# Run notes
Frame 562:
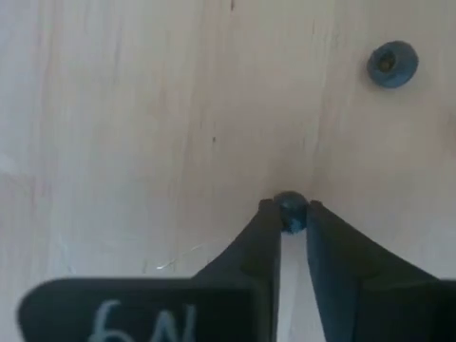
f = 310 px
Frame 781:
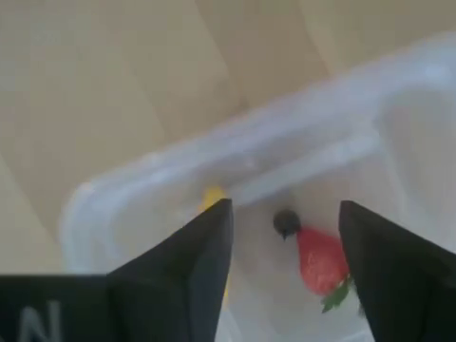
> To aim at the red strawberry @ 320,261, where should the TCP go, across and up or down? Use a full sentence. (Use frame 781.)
To line the gripper up with the red strawberry @ 320,261, it should move 2.4cm right and 5.1cm down.
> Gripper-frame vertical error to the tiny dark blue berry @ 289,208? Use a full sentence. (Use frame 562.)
To bring the jaws onto the tiny dark blue berry @ 289,208 vertically in the wrist view, the gripper should travel 0.7cm up.
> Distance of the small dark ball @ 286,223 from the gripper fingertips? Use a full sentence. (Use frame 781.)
Measured at the fingertips, my distance to the small dark ball @ 286,223 is 6.9cm.
